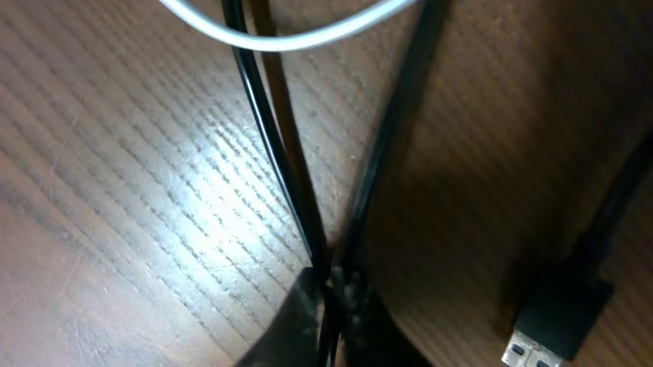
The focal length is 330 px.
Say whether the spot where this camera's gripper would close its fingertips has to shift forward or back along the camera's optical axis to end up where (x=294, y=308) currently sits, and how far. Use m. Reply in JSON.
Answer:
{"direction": "back", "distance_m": 0.023}

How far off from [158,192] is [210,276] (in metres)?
0.031

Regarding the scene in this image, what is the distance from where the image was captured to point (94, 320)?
11.9cm

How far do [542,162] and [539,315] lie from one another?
0.038 meters

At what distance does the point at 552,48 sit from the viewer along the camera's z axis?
0.071m

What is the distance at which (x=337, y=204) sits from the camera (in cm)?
8.9

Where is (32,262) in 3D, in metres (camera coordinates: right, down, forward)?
(-0.102, 0.028, 0.114)

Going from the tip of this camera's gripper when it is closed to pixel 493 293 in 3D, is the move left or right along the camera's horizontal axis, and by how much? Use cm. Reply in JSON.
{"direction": "right", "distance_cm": 4.7}

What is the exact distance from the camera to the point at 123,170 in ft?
0.318

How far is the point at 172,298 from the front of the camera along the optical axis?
0.109 m

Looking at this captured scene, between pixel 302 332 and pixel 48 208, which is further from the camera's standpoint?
pixel 48 208

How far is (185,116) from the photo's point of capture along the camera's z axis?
0.291 ft

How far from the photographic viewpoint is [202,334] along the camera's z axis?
0.112 meters

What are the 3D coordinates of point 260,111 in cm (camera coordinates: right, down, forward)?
(-1.6, -1.8, 8.3)

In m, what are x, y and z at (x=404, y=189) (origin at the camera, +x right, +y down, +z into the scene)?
(0.021, 0.002, 0.086)

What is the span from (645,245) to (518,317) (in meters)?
0.035

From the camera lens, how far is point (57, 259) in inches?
4.42

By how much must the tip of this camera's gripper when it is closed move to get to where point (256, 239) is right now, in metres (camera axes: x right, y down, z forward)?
(-0.019, -0.018, 0.002)

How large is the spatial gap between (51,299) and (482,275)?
146 mm

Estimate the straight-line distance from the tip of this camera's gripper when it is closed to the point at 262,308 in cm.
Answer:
2.2

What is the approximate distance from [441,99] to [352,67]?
0.022 m

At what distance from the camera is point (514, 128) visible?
0.253 ft

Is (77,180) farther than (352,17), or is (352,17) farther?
(77,180)

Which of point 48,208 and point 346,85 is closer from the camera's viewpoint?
point 346,85

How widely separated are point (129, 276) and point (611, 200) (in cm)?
14.0
